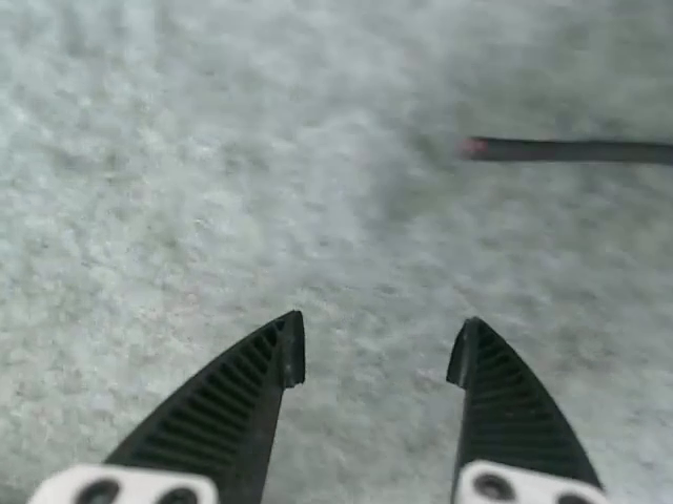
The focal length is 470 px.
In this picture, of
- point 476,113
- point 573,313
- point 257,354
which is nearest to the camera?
point 257,354

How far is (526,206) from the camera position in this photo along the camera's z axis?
14.6 centimetres

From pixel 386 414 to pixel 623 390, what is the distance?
0.289 feet

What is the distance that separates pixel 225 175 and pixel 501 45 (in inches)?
3.37

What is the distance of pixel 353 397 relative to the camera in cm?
18.1

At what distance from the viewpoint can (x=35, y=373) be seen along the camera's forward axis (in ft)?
0.592

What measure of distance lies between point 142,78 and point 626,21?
13.0cm

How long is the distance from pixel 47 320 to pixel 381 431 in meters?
0.130

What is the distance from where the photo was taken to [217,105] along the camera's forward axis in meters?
0.135

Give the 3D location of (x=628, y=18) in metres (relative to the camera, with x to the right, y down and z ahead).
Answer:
(0.073, -0.061, 0.122)

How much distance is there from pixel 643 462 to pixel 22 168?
0.251 m

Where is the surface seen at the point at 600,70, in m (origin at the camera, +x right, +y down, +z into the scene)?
(0.069, -0.049, 0.128)

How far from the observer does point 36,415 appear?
190 mm

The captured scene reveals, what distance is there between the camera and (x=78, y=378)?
0.181 meters

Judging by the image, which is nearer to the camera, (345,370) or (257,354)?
(257,354)

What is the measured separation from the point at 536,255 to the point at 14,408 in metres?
0.206

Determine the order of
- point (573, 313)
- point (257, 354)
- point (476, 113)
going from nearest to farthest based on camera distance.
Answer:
point (257, 354), point (476, 113), point (573, 313)

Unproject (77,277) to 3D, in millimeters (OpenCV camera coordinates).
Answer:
(-91, 9, 161)

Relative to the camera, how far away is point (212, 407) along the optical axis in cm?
9.3

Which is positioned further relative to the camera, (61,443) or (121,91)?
(61,443)

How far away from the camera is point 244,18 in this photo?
4.92 inches

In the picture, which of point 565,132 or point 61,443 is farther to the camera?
point 61,443

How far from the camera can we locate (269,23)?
125 mm
